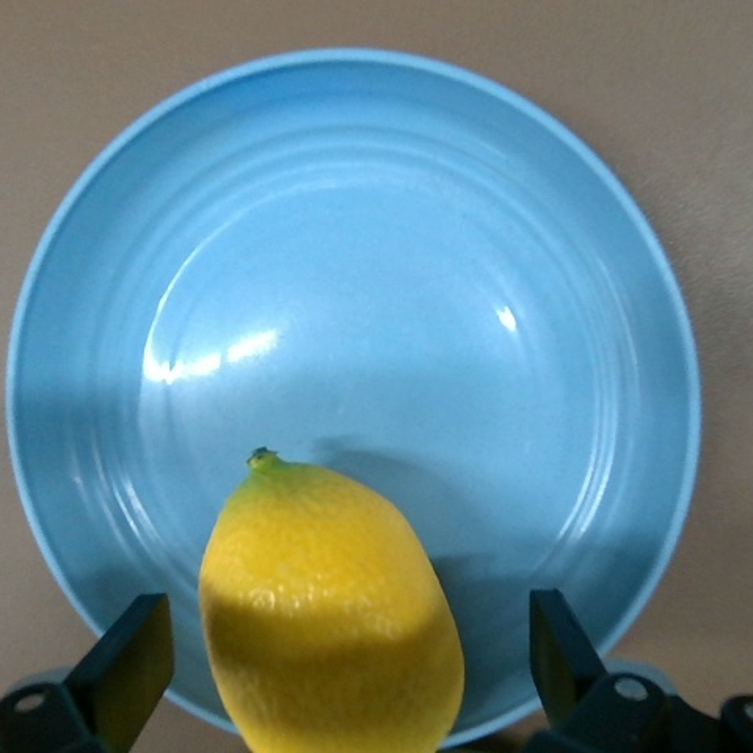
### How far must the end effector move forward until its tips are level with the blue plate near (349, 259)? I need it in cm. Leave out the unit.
3.0

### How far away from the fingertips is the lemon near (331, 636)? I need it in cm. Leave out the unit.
2.9

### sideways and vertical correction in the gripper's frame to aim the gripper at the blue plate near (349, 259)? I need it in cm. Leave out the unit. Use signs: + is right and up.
(-0.2, 9.3)

